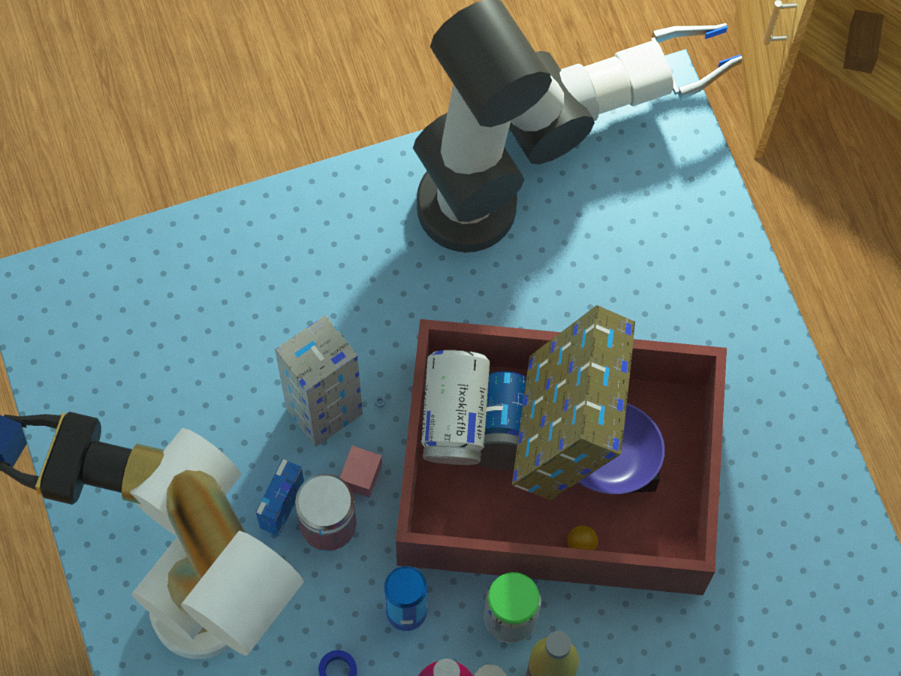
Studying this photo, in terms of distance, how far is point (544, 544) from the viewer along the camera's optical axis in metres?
2.766

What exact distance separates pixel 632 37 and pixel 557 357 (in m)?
1.236

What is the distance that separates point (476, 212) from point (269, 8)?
3.651ft

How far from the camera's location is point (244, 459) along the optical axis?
280.6cm

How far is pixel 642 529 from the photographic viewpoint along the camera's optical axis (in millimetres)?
2775

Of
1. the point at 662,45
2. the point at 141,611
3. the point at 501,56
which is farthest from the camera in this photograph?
the point at 662,45

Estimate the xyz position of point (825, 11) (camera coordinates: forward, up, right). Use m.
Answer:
(3.766, 0.581, 0.668)

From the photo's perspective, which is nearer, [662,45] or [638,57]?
[638,57]

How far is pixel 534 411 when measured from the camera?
2.679 m

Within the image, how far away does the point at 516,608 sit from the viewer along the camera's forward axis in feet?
8.612

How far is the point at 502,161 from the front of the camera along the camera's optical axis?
276.1cm

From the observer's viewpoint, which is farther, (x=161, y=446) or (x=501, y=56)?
(x=161, y=446)

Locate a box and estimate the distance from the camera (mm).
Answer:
(574,403), 2582 mm

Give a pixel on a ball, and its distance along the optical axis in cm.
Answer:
(583, 538), 272.8 cm

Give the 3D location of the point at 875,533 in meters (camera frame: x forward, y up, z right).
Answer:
(2.779, -0.257, 0.559)

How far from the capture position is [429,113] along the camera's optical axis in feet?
12.157

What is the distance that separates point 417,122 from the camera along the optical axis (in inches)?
145.63

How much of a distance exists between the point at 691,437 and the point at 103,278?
2.721ft

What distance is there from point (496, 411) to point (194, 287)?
476mm
